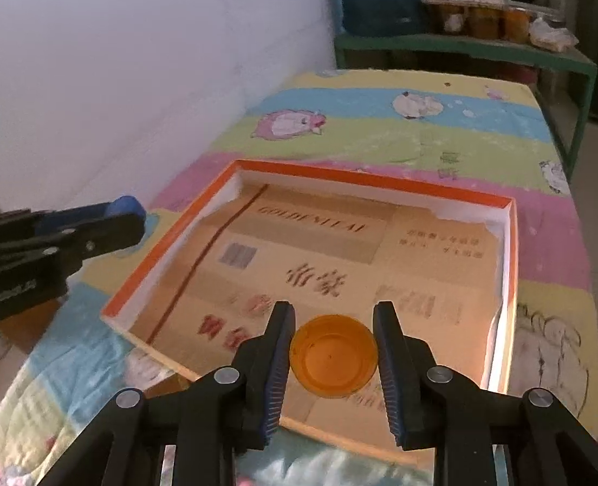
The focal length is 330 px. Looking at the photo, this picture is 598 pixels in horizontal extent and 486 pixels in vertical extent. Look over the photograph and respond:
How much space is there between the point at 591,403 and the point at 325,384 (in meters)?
0.202

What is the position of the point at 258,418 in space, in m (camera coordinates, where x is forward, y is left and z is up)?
(0.067, 0.010, -0.039)

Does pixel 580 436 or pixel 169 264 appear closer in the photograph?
pixel 580 436

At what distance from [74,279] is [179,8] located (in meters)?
0.387

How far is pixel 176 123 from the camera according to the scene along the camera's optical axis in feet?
1.432

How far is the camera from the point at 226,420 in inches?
2.63

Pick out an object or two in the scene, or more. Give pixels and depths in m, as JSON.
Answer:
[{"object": "round translucent orange plastic lid", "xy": [333, 355], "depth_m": 0.104}]

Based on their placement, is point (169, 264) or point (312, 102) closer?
point (169, 264)

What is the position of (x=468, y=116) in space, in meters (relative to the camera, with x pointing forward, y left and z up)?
(0.424, -0.249, 0.188)

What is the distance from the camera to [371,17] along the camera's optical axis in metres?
0.815

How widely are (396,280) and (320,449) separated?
138 mm

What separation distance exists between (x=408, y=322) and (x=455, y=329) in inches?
1.37

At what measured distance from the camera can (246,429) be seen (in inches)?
2.53

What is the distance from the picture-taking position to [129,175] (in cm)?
38.3

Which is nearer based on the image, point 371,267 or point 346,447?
point 346,447

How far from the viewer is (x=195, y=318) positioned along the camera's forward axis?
264mm

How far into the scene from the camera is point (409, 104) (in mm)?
475

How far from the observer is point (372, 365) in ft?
0.339
